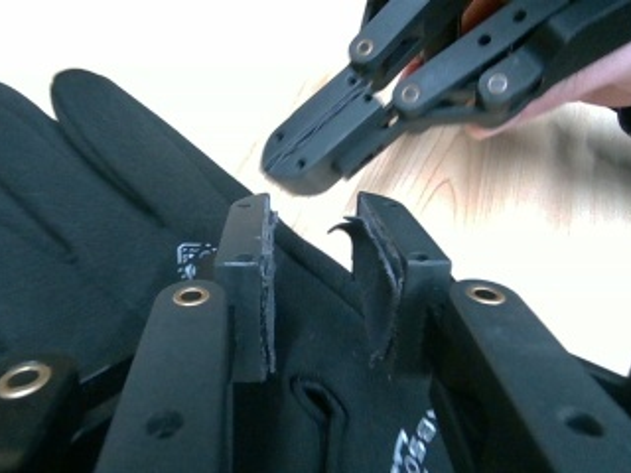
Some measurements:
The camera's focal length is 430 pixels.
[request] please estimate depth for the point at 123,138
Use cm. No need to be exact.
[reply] approximately 17 cm
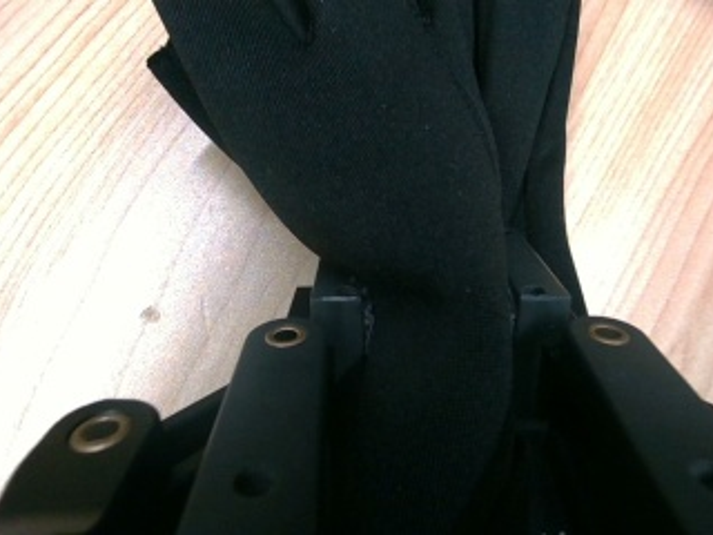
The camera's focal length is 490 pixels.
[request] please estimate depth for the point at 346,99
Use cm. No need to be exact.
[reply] approximately 8 cm
